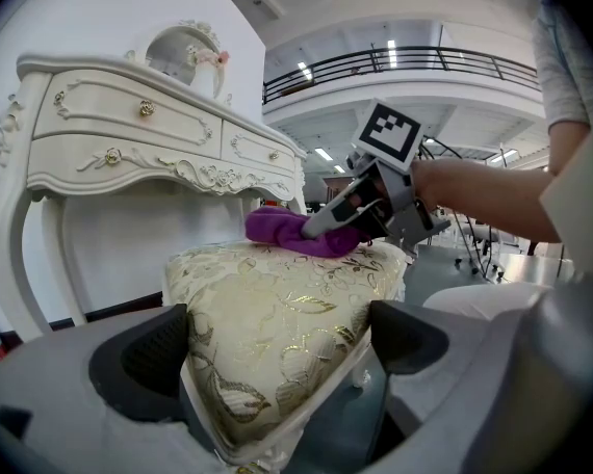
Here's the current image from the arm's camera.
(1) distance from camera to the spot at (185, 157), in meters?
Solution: 0.268 meters.
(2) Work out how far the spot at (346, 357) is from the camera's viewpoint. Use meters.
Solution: 0.077 meters, roughly.
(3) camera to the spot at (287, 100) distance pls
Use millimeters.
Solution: It's about 2498 millimeters away.
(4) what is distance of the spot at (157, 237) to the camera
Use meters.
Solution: Roughly 0.541 meters from the viewpoint.
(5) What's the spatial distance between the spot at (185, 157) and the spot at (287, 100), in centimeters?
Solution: I get 338.5 centimeters.
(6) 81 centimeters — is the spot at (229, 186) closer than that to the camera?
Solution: yes
